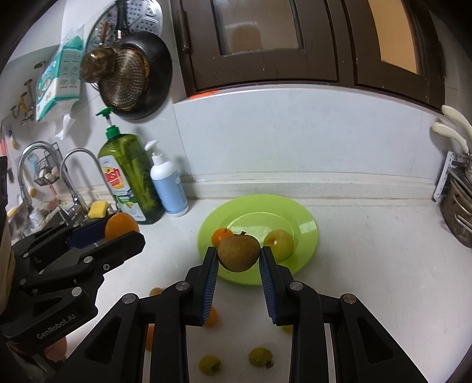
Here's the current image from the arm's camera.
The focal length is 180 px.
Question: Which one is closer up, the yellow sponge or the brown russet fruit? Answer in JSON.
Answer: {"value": "brown russet fruit"}

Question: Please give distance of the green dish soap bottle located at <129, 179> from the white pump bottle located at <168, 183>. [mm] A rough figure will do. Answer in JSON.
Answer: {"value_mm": 87}

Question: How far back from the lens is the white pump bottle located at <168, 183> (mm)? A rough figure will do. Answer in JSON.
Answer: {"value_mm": 363}

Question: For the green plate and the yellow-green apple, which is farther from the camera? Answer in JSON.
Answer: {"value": "green plate"}

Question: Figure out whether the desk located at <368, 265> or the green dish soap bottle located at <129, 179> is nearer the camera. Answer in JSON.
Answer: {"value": "desk"}

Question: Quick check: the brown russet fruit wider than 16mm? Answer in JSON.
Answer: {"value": true}

